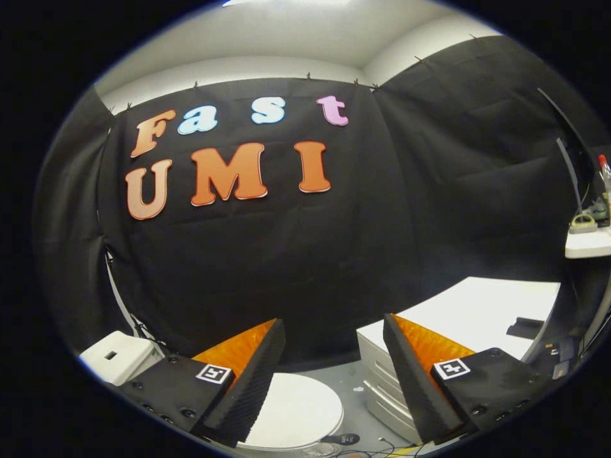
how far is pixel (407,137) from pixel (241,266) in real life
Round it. approximately 137 cm
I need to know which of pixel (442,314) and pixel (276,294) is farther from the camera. pixel (276,294)
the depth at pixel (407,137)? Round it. approximately 115 cm
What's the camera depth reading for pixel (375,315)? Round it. approximately 118 cm
